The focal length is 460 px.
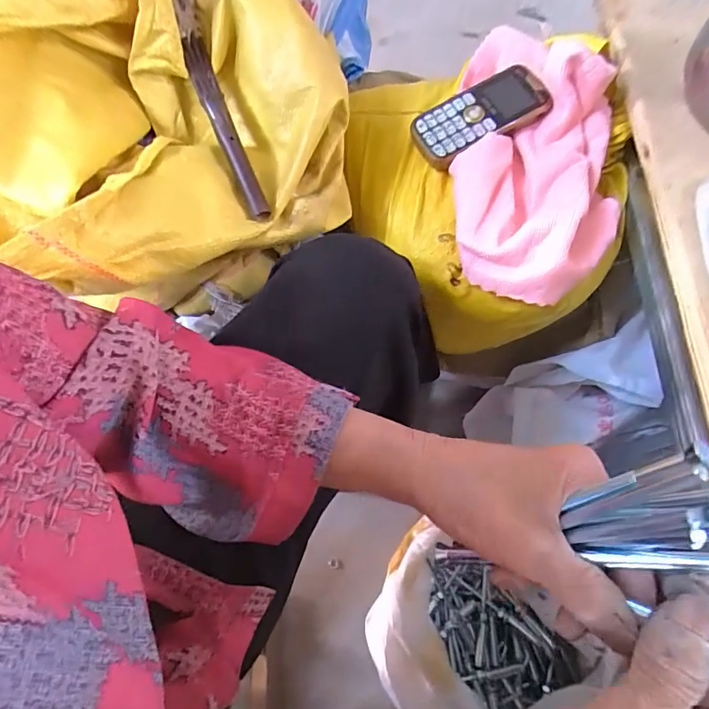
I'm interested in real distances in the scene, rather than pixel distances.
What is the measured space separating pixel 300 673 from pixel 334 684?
48 millimetres

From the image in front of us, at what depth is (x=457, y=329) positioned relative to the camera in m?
0.47

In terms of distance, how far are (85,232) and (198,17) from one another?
232 mm

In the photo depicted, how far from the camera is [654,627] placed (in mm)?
182

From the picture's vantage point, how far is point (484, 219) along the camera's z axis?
0.43 m

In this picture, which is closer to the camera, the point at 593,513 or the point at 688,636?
the point at 688,636

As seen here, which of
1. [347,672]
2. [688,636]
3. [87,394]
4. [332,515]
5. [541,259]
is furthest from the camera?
[332,515]

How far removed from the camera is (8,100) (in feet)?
1.09

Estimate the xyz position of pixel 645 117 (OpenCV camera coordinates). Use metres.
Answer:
(0.264, -0.215, 0.416)

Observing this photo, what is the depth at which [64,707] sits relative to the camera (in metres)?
0.18

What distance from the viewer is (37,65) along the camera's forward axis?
1.153 feet

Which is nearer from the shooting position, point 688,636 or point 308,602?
point 688,636

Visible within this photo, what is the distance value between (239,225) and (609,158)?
387mm

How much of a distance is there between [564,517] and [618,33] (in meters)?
0.54

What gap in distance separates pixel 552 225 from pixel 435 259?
0.10 meters

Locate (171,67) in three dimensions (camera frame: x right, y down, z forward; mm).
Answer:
(-153, -240, 382)

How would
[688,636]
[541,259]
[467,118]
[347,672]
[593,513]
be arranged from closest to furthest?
[688,636] < [593,513] < [541,259] < [467,118] < [347,672]

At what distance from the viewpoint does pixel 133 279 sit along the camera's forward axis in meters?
0.34

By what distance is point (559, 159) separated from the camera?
43.5 centimetres

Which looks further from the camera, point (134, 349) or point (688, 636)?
point (134, 349)

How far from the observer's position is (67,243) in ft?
0.99

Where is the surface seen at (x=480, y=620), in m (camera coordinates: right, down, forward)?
(0.164, 0.346, 0.595)

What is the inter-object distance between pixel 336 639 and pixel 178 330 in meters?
0.55
